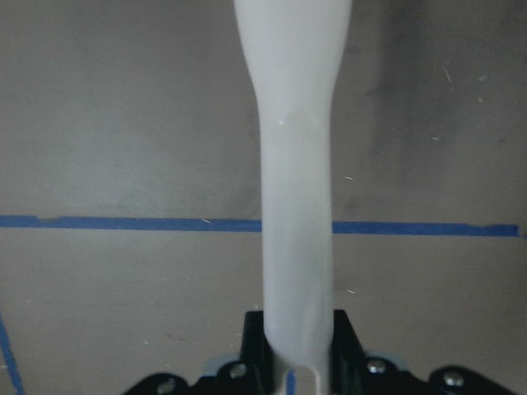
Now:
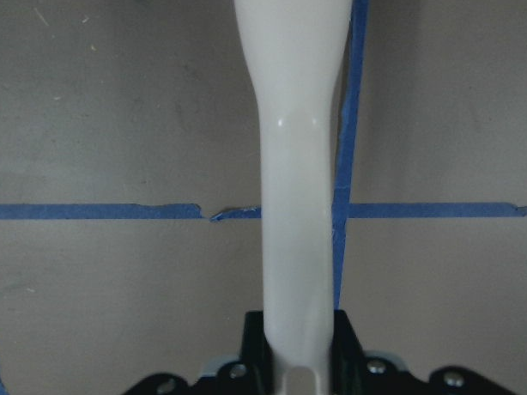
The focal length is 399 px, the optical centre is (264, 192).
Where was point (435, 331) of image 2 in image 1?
out of view
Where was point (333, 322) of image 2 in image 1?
on the gripper
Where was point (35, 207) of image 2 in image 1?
[381, 225]
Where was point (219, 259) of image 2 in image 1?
[519, 271]
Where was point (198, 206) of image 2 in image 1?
[518, 228]
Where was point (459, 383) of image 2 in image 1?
on the gripper
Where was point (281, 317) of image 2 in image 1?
moved
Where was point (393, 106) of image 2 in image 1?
out of view
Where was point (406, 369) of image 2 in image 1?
on the gripper
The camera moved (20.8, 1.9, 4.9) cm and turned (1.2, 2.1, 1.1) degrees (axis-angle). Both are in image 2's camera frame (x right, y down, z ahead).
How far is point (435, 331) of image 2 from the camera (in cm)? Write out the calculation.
In image 1: out of view, so can't triangulate
Depth by eye ≈ 27.7 cm
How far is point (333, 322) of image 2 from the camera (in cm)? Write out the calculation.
In image 1: it moves with the camera, so can't triangulate
Depth by eye ≈ 14.1 cm
